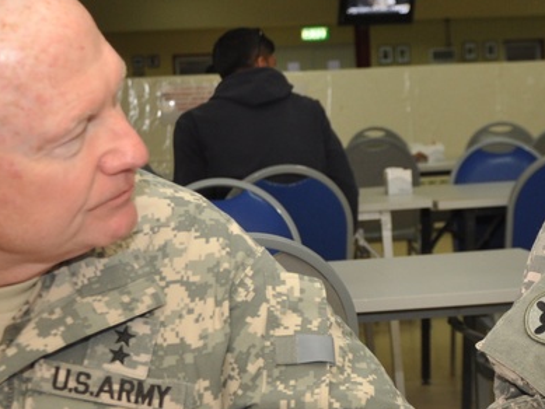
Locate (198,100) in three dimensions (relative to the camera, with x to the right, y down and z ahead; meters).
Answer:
(-0.52, -0.74, 9.20)

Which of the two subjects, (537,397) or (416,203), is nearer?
(537,397)

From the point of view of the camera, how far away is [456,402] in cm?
509

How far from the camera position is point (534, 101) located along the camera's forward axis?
9.71 meters

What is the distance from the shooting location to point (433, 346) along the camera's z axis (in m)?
6.46

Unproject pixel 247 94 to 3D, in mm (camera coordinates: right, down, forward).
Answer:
(-102, -458, 5356)

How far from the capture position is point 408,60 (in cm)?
1357

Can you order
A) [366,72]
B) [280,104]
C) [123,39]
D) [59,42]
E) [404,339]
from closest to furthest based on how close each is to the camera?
[59,42], [280,104], [404,339], [366,72], [123,39]

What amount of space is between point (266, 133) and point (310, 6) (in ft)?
24.8

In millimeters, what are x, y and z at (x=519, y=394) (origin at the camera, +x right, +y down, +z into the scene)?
(292, 226, 1486)

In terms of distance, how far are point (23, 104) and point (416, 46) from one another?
497 inches

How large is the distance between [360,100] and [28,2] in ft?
27.2

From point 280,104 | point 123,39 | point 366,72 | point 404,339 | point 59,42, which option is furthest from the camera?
point 123,39

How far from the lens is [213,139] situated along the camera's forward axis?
5.32 m

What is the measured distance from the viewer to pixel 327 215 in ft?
15.4

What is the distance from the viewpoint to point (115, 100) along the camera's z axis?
4.30 ft

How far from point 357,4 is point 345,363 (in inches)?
423

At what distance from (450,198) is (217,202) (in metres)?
1.74

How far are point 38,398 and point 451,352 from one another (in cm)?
458

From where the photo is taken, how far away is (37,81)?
1.21m

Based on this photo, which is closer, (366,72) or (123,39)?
(366,72)

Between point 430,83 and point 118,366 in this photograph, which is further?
point 430,83

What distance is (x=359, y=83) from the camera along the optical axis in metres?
9.46
